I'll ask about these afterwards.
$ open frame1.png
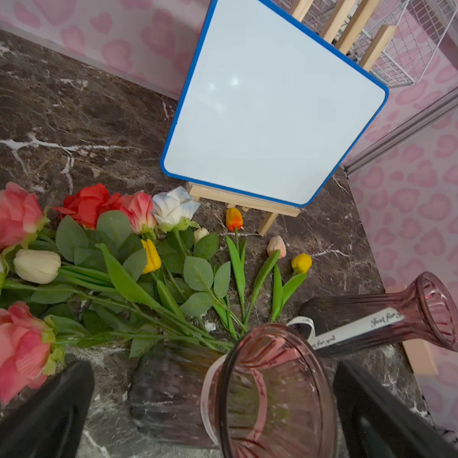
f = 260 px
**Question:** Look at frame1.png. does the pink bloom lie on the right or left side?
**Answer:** Left

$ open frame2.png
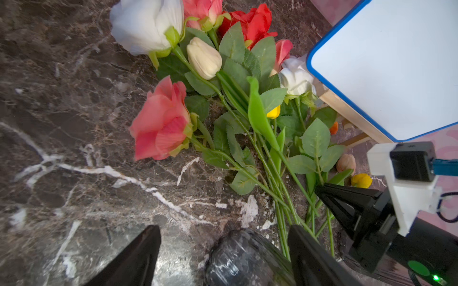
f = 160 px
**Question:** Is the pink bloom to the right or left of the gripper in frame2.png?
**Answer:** Left

